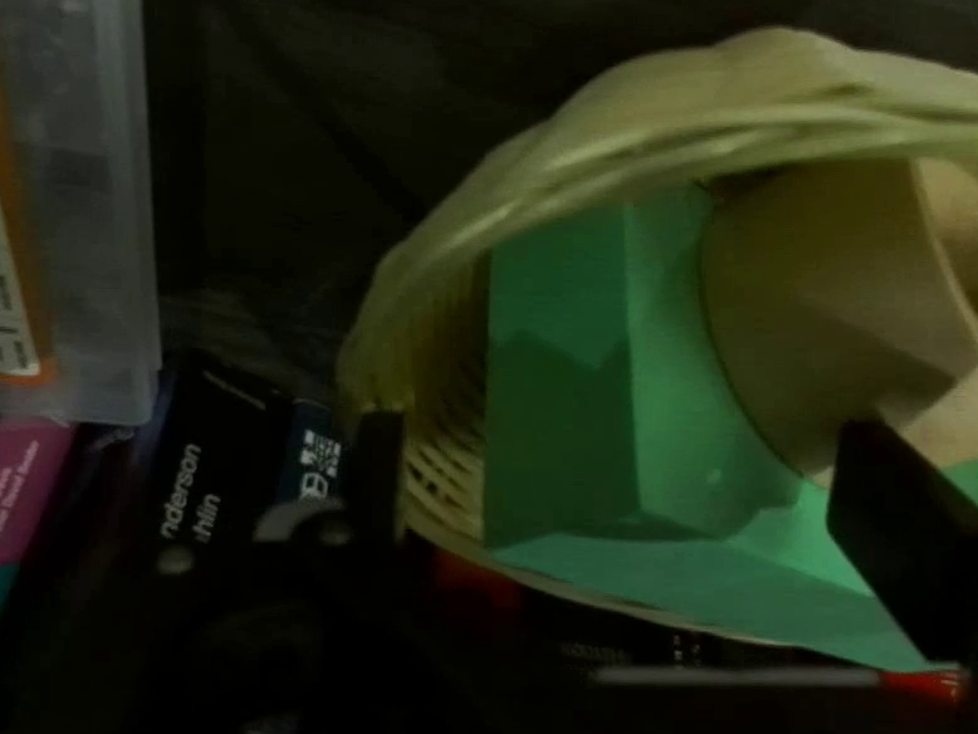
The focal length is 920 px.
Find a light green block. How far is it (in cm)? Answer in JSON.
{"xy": [650, 507], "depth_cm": 14.1}
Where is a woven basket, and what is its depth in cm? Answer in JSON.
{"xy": [790, 73], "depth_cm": 11.8}
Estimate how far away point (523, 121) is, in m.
0.186
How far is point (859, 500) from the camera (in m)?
0.155
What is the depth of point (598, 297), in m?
0.160
